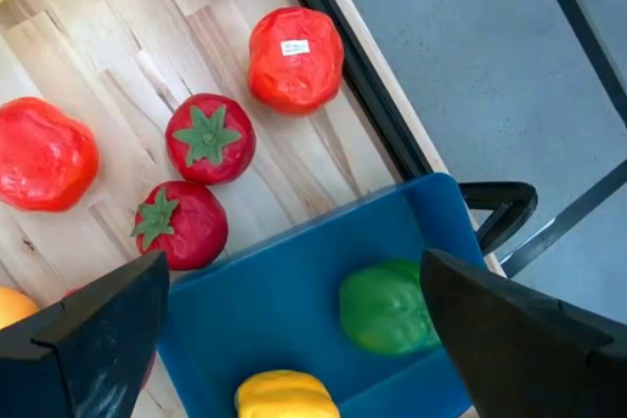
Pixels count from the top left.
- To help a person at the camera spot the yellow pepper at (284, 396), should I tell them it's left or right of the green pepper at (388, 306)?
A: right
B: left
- B
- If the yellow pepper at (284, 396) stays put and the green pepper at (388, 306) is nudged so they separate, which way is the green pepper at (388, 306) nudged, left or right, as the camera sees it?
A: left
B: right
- B
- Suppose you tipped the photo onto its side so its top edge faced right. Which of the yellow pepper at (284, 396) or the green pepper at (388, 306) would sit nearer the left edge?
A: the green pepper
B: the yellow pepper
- B
